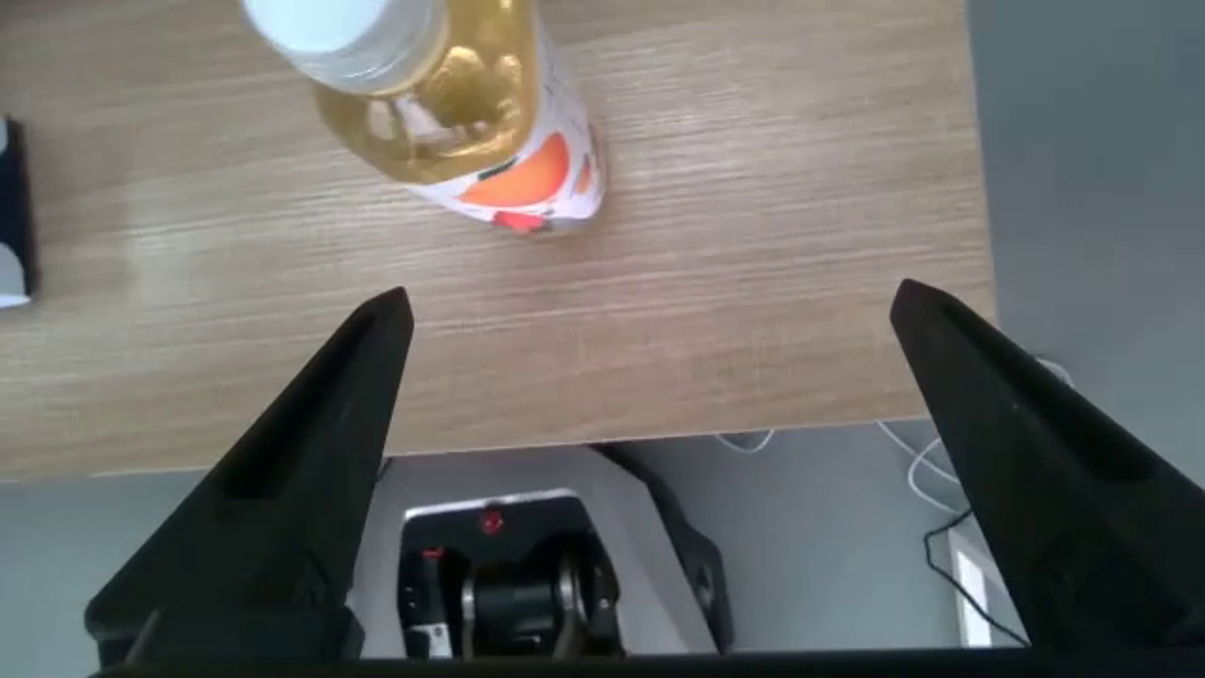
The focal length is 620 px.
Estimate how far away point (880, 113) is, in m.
0.265
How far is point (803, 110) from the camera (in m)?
0.268
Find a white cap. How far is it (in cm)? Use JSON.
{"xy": [358, 44], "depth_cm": 12.8}
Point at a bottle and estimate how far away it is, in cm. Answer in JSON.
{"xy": [445, 95], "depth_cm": 15.3}
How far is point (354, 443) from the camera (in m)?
0.093
